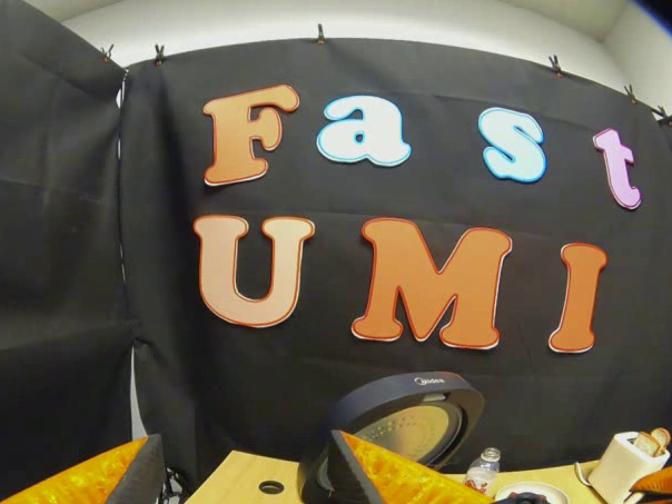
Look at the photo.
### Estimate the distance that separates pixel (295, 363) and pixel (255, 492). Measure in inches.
about 14.7 in

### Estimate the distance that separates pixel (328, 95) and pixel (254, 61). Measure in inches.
about 10.7 in

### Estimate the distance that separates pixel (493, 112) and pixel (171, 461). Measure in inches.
about 61.3 in

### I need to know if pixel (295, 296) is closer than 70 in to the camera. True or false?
true

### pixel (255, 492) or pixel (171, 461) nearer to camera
pixel (255, 492)

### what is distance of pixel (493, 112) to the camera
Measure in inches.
about 33.2 in

